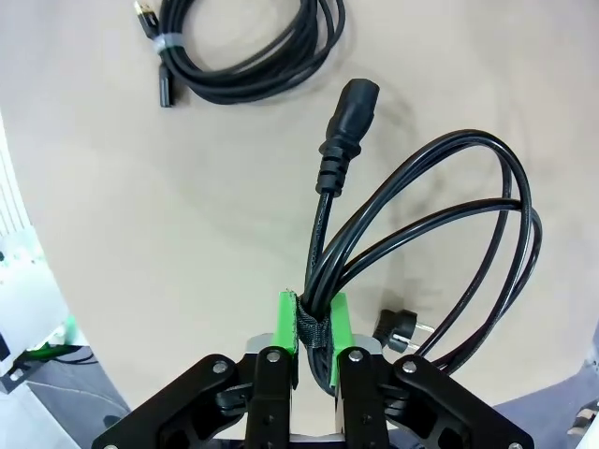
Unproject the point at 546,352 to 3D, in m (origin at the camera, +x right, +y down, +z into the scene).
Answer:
(0.273, 0.134, 0.291)

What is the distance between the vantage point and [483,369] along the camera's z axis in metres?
0.30

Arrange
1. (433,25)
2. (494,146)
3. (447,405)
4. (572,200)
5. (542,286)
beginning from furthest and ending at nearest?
(542,286) > (572,200) > (433,25) > (494,146) > (447,405)

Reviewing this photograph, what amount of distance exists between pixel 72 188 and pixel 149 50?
0.15 m

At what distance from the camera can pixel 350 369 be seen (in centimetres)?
9.6

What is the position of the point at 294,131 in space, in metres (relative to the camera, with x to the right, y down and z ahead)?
(-0.005, -0.071, 0.234)

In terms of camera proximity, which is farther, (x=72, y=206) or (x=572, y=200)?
(x=72, y=206)

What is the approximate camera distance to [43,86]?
9.06 inches

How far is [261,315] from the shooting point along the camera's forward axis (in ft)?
0.97

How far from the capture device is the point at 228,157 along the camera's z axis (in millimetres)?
245

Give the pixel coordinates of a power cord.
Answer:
(346, 123)

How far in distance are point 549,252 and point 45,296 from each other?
2.297ft

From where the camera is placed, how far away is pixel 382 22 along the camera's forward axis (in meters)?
0.20

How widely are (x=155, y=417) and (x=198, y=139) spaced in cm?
20.7

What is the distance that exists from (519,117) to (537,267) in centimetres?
13.7

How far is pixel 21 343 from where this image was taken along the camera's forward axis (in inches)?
15.20

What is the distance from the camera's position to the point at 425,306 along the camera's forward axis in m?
0.28

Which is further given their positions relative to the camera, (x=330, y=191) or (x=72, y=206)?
(x=72, y=206)
